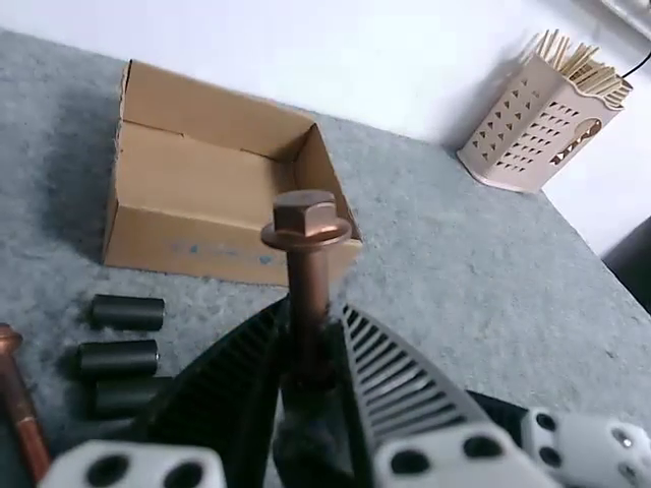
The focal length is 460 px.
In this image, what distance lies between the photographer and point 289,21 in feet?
1.50

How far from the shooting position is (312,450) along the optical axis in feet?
0.38

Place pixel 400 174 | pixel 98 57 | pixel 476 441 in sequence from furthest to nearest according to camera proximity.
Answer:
pixel 400 174 > pixel 98 57 > pixel 476 441

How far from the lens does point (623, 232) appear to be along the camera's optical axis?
1.09 m

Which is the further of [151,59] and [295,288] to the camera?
[151,59]

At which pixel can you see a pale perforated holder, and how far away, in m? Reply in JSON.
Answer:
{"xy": [528, 137], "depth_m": 0.623}

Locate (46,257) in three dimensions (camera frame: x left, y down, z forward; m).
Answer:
(0.150, 0.007, 0.248)

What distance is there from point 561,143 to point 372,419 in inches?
26.85

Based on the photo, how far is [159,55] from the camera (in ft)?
1.42

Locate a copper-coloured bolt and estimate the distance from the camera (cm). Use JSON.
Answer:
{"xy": [304, 233], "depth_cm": 10.7}

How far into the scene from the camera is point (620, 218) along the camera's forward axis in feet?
3.38

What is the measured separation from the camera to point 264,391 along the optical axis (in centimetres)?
9.8

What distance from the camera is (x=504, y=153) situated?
2.071 feet

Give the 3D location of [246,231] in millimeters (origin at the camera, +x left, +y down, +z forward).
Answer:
(45, -7, 265)

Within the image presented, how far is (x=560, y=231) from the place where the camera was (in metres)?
0.67

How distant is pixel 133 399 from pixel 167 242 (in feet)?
0.28

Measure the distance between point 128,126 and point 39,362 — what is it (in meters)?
0.21

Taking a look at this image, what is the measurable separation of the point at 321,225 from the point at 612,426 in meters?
0.10

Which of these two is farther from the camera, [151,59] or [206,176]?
[151,59]
